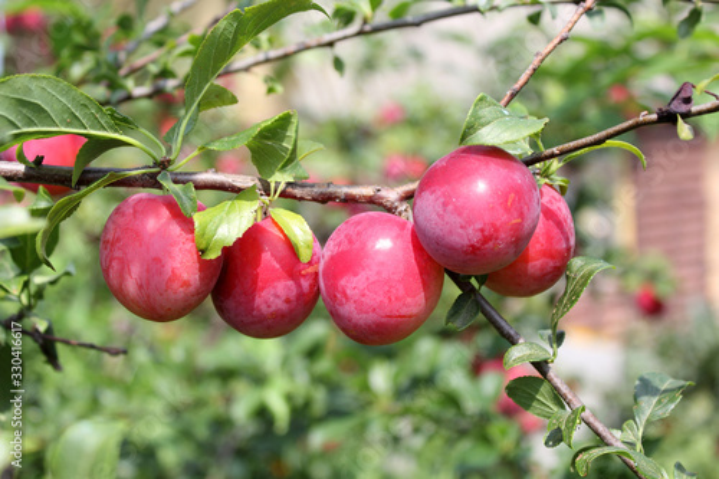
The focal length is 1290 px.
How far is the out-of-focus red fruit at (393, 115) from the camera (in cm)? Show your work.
Endpoints: (377, 114), (405, 113)
Actual size ≈ 3.1 cm
Size in pixels = sqrt((405 - 377)^2 + (114 - 113)^2) = 28 px
Depth = focal length * actual size / size in pixels = 1290 * 3.1 / 28 = 142.8 cm
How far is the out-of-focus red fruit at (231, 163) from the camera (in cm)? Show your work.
Endpoints: (215, 164), (243, 164)
Actual size ≈ 2.5 cm
Size in pixels = 243 - 215 = 28 px
Depth = focal length * actual size / size in pixels = 1290 * 2.5 / 28 = 115.2 cm
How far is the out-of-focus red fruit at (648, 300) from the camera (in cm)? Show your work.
Endpoints: (640, 286), (659, 315)
Actual size ≈ 3.7 cm
Size in pixels = sqrt((659 - 640)^2 + (315 - 286)^2) = 35 px
Depth = focal length * actual size / size in pixels = 1290 * 3.7 / 35 = 136.4 cm
